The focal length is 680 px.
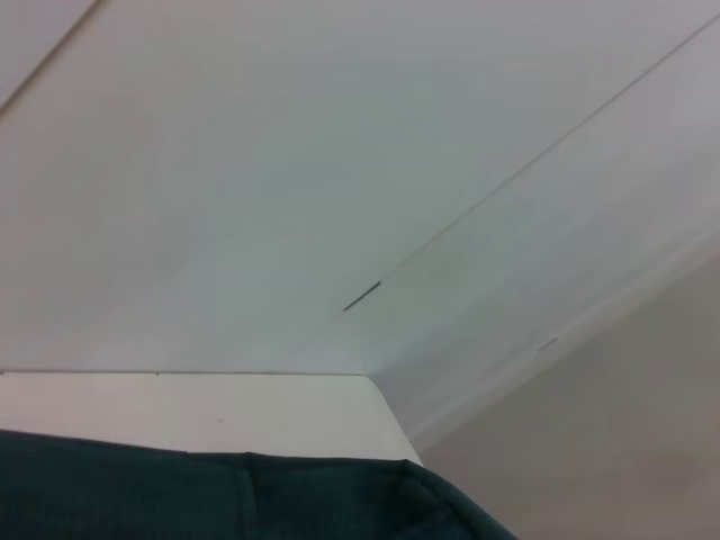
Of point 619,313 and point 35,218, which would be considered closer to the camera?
point 35,218

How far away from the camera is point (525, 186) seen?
22.84 inches

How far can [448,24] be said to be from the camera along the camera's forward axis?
1.154 feet

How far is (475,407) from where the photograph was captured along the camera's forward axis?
1.532 m

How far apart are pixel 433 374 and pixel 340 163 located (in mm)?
653

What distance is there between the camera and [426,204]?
0.515 m

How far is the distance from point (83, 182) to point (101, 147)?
0.074 ft

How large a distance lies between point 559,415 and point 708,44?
1.180 metres

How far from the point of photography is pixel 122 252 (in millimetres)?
377

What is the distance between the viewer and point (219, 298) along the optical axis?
47.9 cm

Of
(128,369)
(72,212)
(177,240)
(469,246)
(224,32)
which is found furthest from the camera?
(469,246)

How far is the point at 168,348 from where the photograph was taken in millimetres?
505

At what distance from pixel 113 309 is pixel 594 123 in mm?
384

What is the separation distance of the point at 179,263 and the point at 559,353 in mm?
1236

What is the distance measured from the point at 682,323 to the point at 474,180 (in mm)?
1166

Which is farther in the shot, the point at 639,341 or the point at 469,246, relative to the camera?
the point at 639,341

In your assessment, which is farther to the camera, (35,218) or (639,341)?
(639,341)

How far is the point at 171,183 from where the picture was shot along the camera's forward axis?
34.8cm

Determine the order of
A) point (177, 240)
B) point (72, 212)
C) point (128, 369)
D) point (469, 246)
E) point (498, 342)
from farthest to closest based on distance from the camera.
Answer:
point (498, 342) > point (469, 246) > point (128, 369) > point (177, 240) > point (72, 212)

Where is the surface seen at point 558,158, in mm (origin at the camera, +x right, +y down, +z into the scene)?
(168, -95, 563)

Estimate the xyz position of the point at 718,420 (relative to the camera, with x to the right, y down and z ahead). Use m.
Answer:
(0.764, 0.307, 1.448)

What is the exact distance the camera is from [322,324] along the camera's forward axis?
619 mm

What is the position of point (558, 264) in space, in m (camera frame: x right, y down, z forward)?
(0.252, -0.011, 0.844)
